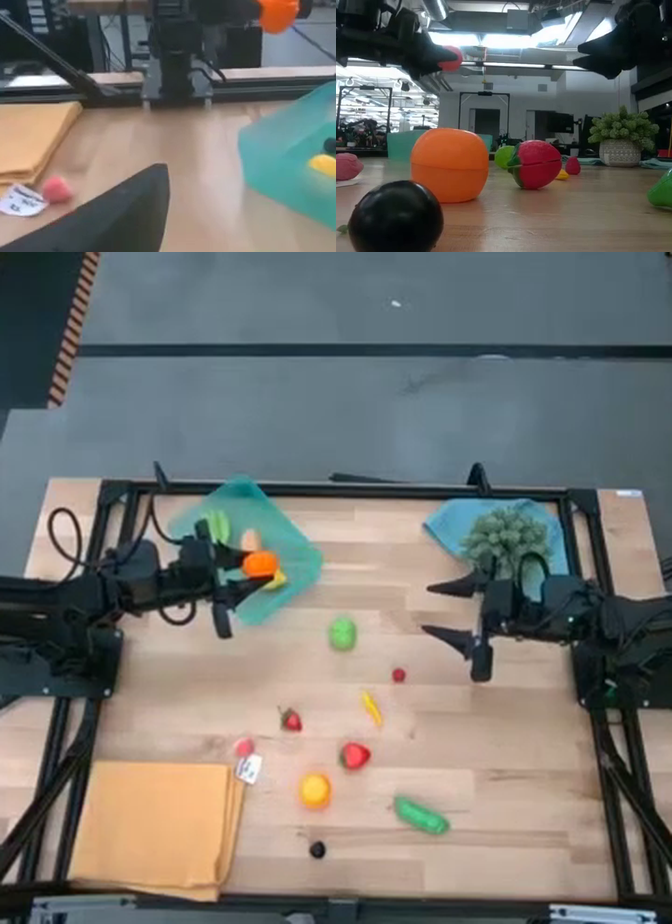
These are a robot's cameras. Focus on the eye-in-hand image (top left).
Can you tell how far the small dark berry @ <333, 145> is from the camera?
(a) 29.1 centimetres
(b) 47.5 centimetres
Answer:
(b) 47.5 centimetres
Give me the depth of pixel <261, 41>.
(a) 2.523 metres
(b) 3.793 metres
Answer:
(a) 2.523 metres
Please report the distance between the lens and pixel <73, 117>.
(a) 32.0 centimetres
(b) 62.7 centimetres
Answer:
(b) 62.7 centimetres
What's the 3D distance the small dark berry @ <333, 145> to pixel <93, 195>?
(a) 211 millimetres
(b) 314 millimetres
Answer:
(b) 314 millimetres
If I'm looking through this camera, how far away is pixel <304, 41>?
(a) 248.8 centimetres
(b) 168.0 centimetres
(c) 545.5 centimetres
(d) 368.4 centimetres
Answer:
(d) 368.4 centimetres
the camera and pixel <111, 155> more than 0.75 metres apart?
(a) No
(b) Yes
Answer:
(a) No
